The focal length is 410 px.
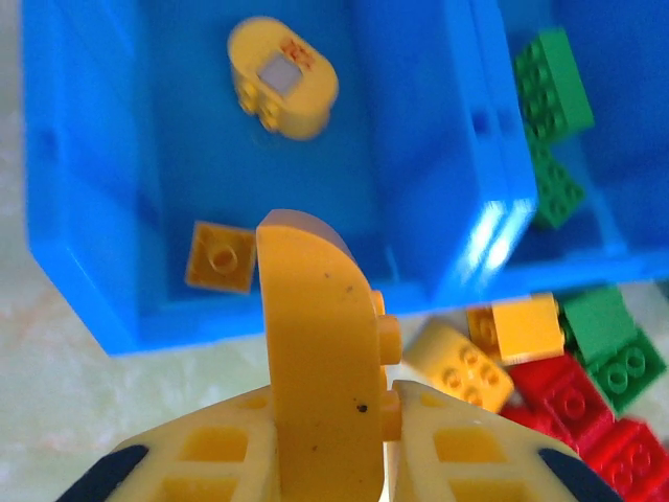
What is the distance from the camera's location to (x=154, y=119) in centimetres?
23.5

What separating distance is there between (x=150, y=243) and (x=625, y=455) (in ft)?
0.948

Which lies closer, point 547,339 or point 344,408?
point 344,408

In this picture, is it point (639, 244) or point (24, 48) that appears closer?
point (24, 48)

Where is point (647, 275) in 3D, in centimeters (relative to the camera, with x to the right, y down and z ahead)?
(16.7, 1.3, 21.7)

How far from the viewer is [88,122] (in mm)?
142

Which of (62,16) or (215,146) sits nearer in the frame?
(62,16)

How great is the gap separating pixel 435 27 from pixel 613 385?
8.82 inches

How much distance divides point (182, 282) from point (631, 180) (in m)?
0.275

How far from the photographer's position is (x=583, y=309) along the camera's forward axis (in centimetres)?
23.3

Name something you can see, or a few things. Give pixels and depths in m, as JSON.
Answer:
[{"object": "tray", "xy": [167, 324], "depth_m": 0.169}]

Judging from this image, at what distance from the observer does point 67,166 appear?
0.123 meters

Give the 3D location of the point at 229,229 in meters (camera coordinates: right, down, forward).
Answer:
(-0.054, -0.011, 0.210)

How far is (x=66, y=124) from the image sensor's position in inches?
4.92

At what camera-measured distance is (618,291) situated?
0.238 metres

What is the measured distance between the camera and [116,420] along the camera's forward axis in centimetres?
21.1

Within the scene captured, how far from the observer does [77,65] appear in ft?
0.452

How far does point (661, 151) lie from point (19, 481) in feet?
1.255
